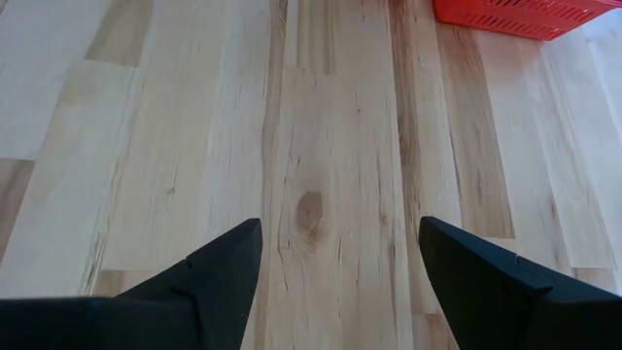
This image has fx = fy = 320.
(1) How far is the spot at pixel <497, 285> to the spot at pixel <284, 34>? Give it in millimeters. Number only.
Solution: 225
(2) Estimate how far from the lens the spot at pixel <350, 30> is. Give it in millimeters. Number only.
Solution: 255
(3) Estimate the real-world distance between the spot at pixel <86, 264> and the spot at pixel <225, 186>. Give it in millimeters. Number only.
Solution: 82
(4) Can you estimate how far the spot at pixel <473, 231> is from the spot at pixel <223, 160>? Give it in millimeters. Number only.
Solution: 177
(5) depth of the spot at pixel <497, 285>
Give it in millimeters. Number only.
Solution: 68
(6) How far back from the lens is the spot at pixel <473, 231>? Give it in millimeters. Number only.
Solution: 221
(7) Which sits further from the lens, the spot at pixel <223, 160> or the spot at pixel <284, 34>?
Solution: spot at pixel <284, 34>
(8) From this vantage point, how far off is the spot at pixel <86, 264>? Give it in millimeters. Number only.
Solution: 162
